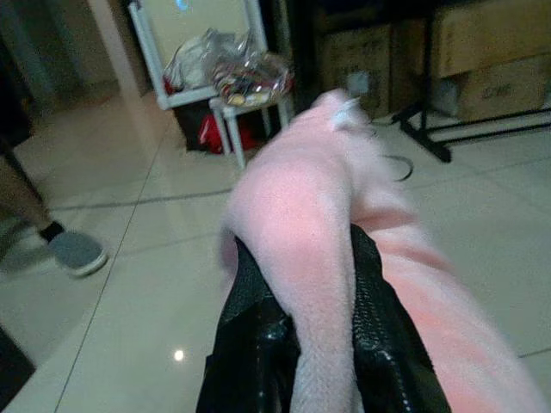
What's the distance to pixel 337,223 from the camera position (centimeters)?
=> 6.8 cm
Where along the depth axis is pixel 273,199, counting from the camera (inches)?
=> 2.9 in
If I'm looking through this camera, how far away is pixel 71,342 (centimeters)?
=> 76.9 cm
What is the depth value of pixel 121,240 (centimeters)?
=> 105.3 cm
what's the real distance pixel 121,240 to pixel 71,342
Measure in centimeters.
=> 34.5 cm
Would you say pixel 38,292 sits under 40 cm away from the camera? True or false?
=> false
